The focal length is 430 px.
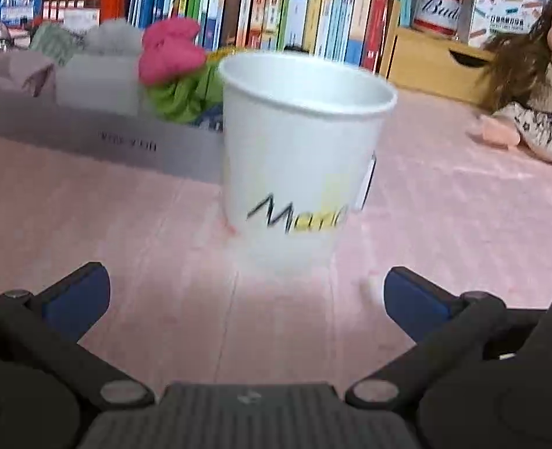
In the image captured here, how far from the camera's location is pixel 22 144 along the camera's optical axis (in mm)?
257

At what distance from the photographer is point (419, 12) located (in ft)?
1.705

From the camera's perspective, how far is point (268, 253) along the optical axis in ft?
0.608

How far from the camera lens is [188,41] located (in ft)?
0.853

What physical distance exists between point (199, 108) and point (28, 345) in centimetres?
25.4

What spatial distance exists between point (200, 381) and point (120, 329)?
0.038 metres

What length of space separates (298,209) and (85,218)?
113mm

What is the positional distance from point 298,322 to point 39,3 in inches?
23.61

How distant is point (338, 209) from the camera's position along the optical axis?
17.6cm

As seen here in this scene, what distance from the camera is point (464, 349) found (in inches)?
2.88

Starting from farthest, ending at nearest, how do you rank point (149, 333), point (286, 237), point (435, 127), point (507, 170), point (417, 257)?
point (435, 127)
point (507, 170)
point (417, 257)
point (286, 237)
point (149, 333)

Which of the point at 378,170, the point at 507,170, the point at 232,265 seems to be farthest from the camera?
the point at 507,170

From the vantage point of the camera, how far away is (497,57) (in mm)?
517

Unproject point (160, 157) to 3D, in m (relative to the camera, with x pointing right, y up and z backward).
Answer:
(-0.069, 0.039, -0.251)

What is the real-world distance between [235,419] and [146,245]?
0.516ft

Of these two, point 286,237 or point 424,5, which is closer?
point 286,237

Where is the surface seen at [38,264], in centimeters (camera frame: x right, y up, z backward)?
(-10.5, -2.1, -17.3)

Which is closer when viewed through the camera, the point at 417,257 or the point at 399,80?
the point at 417,257

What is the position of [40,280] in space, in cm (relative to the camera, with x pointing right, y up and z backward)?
(-9.9, -2.7, -16.4)

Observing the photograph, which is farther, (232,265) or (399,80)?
(399,80)

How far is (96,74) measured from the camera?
0.855 ft

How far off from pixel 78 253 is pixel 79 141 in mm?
101

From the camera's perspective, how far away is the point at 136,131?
244 mm
